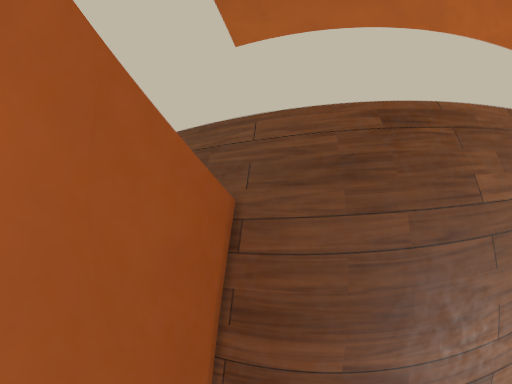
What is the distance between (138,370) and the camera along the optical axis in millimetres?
296

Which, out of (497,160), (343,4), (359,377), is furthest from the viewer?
(343,4)

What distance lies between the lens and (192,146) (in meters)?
1.114

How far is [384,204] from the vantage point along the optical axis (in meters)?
0.654

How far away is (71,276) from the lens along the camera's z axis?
23.0cm

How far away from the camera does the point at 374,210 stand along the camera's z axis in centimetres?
65.8

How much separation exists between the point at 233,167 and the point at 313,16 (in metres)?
1.509

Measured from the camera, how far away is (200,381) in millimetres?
476

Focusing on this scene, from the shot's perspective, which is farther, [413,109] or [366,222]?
[413,109]

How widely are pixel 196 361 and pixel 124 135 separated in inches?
24.92

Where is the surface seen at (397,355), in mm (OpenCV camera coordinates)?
(421, 487, 410)

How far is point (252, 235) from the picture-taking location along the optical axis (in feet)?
2.498

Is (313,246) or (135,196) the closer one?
(135,196)

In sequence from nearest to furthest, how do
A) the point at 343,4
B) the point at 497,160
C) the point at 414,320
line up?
the point at 414,320
the point at 497,160
the point at 343,4

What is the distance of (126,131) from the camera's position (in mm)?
364

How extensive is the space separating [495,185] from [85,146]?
1294 millimetres

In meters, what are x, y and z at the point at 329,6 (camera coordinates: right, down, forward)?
(0.593, -1.496, 1.211)

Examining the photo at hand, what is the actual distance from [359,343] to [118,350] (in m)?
0.621

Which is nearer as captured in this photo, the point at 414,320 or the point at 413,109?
the point at 414,320

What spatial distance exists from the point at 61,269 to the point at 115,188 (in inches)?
7.01

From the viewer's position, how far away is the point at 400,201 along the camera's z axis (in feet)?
2.091

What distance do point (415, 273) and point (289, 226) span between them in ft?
1.522

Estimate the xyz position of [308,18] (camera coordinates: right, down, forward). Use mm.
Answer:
(436, -1442, 1348)
